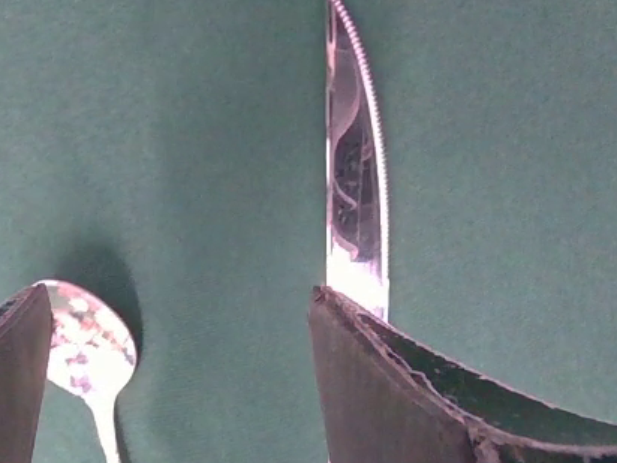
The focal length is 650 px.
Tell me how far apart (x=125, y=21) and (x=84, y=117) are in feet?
0.10

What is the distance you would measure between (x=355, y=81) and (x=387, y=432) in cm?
11.2

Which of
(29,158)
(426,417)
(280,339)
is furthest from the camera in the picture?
(280,339)

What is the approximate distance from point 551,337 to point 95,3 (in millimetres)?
168

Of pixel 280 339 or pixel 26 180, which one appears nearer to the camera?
pixel 26 180

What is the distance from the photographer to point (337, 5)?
0.18m

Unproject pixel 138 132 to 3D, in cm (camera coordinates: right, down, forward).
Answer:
(-5.0, -2.9, 18.4)

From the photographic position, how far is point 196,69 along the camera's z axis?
17.9 centimetres

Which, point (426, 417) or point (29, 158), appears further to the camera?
point (29, 158)

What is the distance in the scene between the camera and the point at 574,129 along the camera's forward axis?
0.633ft

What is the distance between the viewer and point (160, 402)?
21.4cm

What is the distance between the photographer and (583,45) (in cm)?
18.5

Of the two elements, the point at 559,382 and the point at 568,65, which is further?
the point at 559,382

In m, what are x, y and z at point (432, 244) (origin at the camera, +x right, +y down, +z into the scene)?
(0.035, 0.004, 0.201)

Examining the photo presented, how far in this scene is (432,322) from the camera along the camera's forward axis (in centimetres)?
20.9

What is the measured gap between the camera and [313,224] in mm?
197

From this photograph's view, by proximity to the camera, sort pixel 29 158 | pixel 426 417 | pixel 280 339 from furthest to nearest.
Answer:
pixel 280 339 → pixel 29 158 → pixel 426 417

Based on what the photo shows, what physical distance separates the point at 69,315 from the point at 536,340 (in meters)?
0.14

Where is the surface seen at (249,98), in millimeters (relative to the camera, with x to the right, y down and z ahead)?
(-17, -38, 183)

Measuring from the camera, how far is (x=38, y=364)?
0.415 ft

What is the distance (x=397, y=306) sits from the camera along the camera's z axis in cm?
20.7

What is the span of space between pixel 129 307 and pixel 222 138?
0.06 metres

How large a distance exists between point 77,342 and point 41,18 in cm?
9.5
